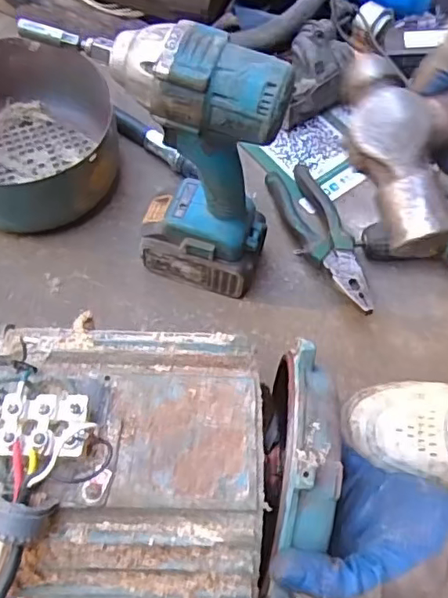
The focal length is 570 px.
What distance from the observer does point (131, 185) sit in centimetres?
63.1

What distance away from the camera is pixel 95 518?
0.991ft

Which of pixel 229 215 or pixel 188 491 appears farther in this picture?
pixel 229 215

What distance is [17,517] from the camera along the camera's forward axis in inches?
10.45

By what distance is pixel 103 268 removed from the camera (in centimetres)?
57.7

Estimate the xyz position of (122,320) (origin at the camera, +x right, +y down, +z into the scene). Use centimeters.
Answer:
(-9.9, 2.2, 55.7)

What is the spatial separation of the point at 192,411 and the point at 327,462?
83mm

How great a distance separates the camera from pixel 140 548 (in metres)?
0.30

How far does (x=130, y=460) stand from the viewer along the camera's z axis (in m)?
0.31

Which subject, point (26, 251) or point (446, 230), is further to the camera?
point (26, 251)

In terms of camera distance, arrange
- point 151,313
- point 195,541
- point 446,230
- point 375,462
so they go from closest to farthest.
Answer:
1. point 195,541
2. point 446,230
3. point 375,462
4. point 151,313

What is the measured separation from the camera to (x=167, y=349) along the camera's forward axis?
0.36 meters

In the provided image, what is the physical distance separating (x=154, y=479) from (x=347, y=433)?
214mm

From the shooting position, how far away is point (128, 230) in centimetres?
60.0

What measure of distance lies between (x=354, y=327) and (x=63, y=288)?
0.29m

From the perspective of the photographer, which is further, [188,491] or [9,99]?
[9,99]

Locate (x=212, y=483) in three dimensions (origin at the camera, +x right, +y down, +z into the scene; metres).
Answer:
(-0.006, 0.099, 0.306)

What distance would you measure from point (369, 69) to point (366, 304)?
0.23 metres

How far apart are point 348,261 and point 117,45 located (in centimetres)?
28.7

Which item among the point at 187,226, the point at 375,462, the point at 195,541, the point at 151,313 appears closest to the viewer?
the point at 195,541

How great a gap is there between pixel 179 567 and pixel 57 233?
0.39 meters

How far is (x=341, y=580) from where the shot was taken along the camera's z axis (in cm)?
30.8

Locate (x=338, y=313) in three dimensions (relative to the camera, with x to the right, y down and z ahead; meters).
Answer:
(0.114, 0.014, 0.571)
